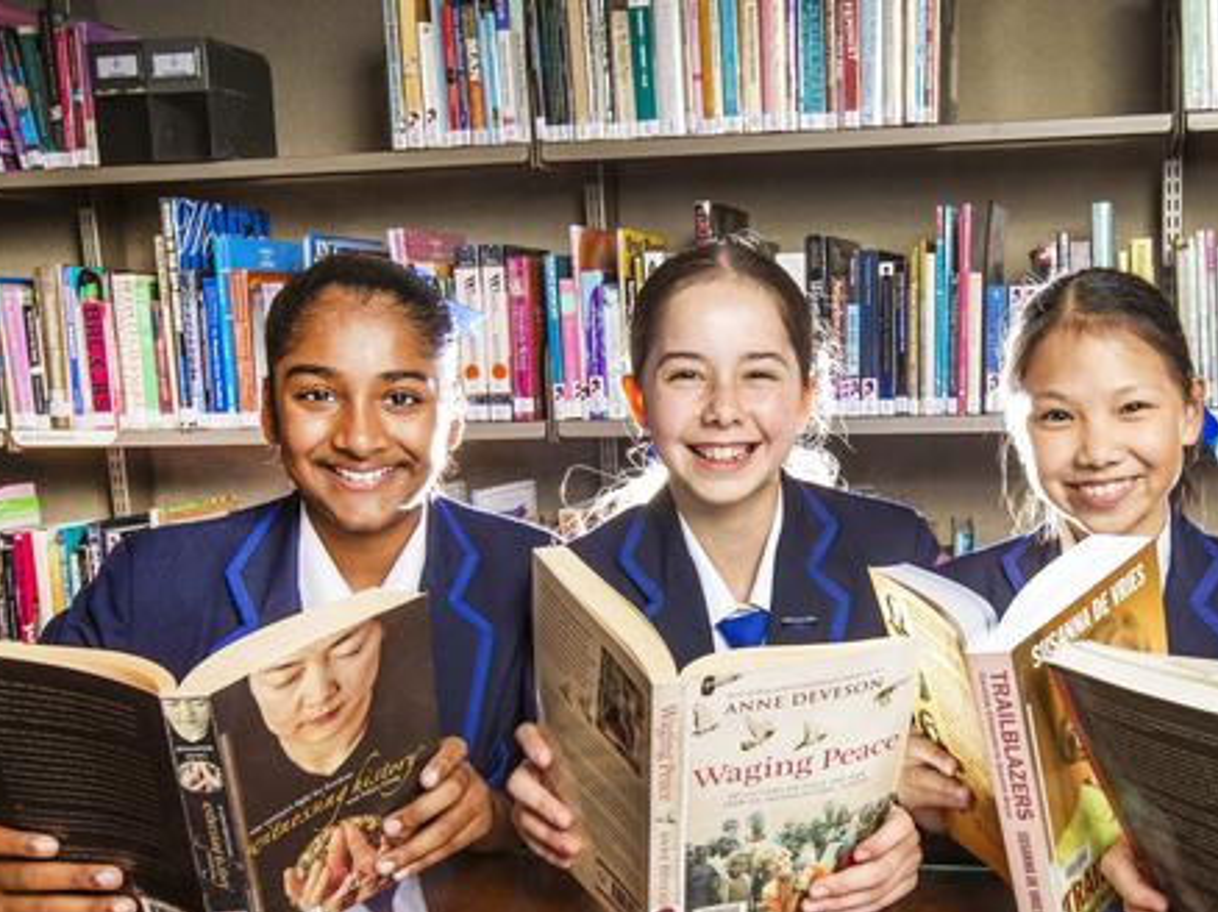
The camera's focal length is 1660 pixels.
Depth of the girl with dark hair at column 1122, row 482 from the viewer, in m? 1.311 m
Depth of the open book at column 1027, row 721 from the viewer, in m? 0.869 m
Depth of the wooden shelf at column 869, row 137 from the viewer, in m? 1.835 m
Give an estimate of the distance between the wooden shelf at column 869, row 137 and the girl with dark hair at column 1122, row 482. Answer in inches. 26.8 in
